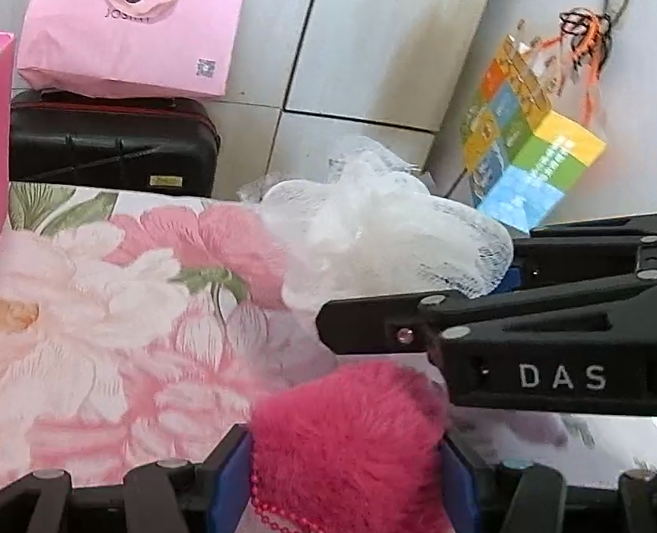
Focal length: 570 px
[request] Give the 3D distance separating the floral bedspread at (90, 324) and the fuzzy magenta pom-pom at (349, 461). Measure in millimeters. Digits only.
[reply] 176
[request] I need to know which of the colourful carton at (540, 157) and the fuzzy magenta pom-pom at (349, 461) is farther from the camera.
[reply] colourful carton
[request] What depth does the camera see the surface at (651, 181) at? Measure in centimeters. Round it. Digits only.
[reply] 65
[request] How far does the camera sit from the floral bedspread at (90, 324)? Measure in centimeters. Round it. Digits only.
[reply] 25
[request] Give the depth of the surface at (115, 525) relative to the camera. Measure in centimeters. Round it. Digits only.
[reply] 9
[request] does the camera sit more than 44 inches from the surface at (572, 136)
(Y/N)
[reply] N.
